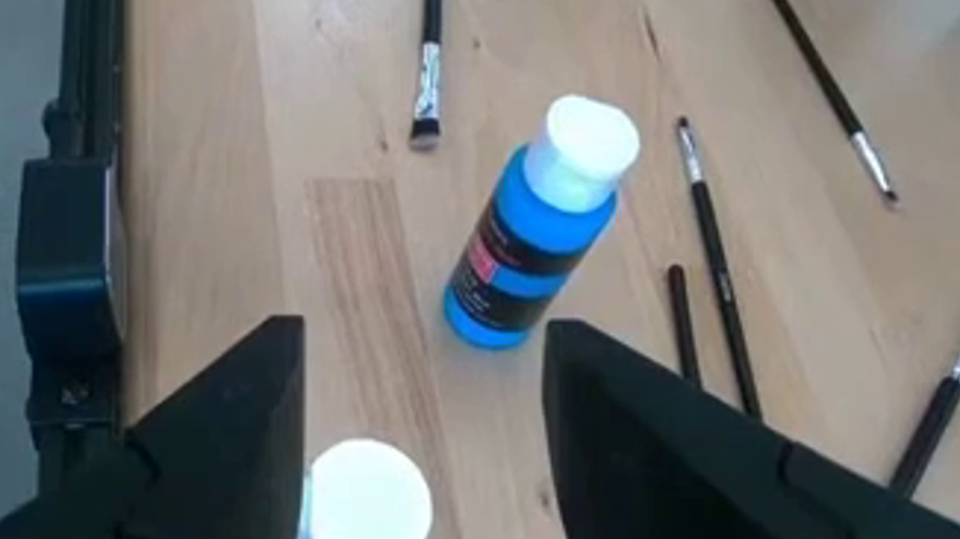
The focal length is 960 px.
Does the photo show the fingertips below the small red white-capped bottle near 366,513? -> No.
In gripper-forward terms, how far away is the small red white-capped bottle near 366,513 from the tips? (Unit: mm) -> It's 58 millimeters.
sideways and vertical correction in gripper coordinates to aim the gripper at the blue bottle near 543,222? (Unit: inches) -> Shift 1.8 inches to the right and 1.9 inches down.
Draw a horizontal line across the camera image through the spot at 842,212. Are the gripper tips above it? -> No.
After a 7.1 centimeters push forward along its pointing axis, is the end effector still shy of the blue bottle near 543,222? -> Yes.
